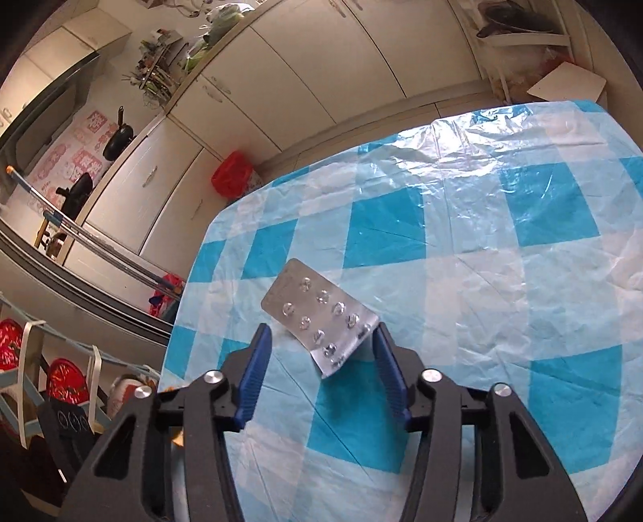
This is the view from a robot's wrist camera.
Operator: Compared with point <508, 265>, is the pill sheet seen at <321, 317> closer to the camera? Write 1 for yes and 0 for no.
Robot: 0
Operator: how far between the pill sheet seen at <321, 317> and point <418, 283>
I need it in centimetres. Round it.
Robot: 6 centimeters.
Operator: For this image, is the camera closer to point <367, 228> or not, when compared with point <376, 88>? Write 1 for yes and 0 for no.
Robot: 1
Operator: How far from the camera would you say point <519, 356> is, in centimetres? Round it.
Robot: 8 centimeters.
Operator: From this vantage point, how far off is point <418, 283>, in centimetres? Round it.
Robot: 12 centimeters.
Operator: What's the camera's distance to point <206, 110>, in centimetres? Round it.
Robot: 101 centimeters.
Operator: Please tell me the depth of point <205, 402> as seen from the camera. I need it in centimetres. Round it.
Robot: 6 centimeters.
